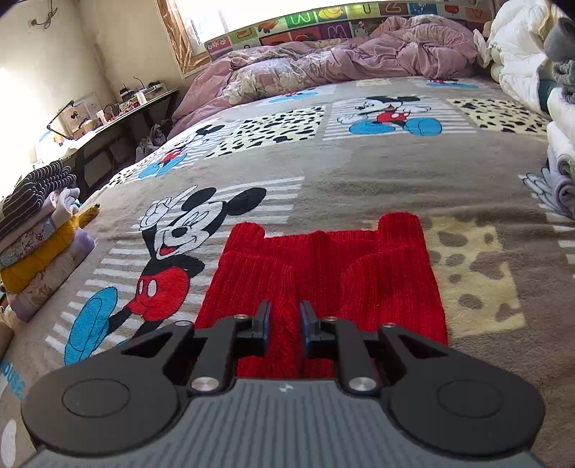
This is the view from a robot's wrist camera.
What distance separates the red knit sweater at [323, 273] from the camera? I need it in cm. Roughly 20.8 cm.
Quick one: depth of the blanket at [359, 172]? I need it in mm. Roughly 341 mm.
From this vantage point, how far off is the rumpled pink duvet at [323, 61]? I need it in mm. Roughly 996 mm.
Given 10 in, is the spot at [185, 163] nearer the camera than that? No.
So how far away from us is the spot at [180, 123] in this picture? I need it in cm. Roughly 134.2 cm.
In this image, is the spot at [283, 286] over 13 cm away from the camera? Yes.
